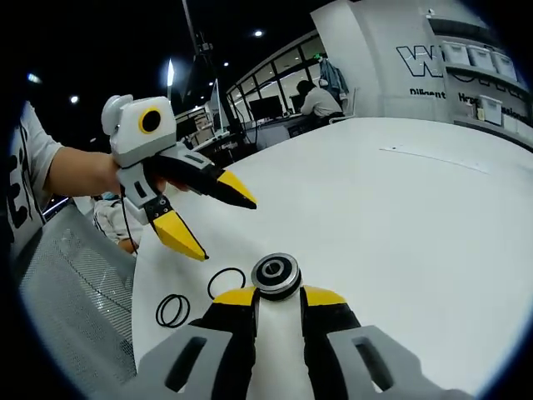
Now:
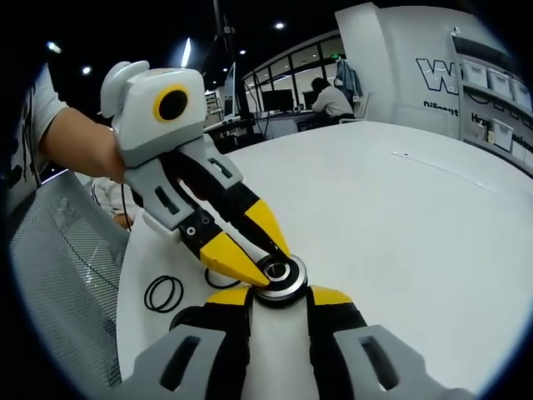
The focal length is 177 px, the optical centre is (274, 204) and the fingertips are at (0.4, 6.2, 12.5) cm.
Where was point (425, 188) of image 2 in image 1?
[414, 180]
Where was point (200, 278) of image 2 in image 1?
[203, 293]
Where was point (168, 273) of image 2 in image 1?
[175, 292]
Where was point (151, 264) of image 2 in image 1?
[159, 284]
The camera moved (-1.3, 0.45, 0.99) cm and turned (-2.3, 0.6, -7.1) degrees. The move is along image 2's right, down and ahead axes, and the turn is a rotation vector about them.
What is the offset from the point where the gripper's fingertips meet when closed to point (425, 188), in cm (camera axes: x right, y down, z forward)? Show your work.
Same point in image 1: (414, 180)
Lens distortion: too large to triangulate
Depth ≈ 20.0 cm
Right of the camera ≈ 23.5 cm
Down from the camera ≈ -2.5 cm
From the fingertips = (right, down, depth) - fingertips = (23.5, -2.5, 20.0) - (0.4, 6.2, 12.5) = (23.1, -8.7, 7.5) cm
If I closed now, would that point be between the fingertips? no
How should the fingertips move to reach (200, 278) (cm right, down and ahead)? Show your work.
Same point in image 1: (203, 293)
Lens distortion: too large to triangulate
Depth ≈ 14.8 cm
Right of the camera ≈ -7.1 cm
Down from the camera ≈ 7.1 cm
From the fingertips = (right, down, depth) - fingertips = (-7.1, 7.1, 14.8) - (0.4, 6.2, 12.5) = (-7.5, 0.9, 2.3) cm
If I closed now, would that point be between the fingertips? no
